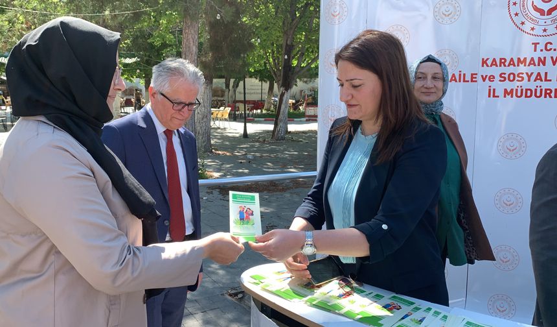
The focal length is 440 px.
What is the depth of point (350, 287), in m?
2.02
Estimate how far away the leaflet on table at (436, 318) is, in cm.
174.0
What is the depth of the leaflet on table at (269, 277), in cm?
216.6
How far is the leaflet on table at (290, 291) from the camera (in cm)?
201.6
